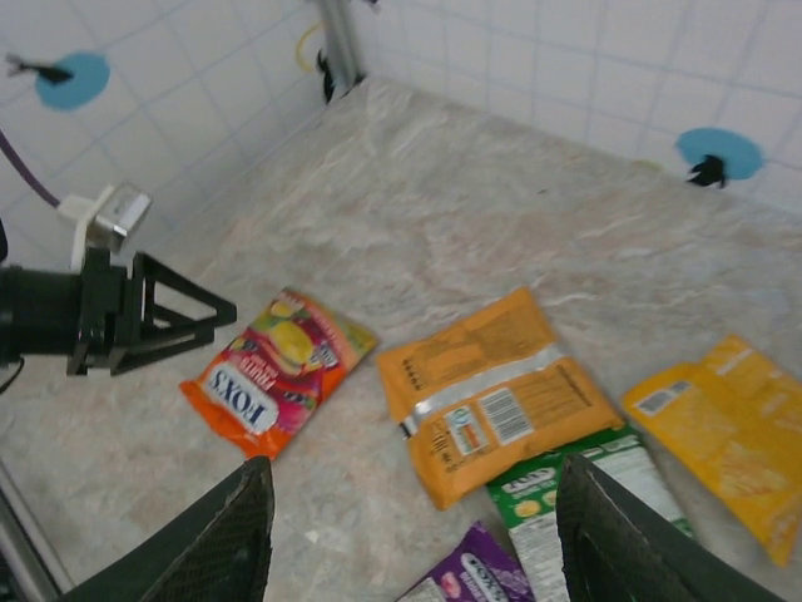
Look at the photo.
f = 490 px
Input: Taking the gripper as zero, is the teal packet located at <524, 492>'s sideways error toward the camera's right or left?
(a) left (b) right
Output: b
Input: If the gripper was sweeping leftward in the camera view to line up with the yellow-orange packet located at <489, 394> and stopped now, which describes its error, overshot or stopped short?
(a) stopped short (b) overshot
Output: b
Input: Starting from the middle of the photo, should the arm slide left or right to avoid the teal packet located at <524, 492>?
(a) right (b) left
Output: b
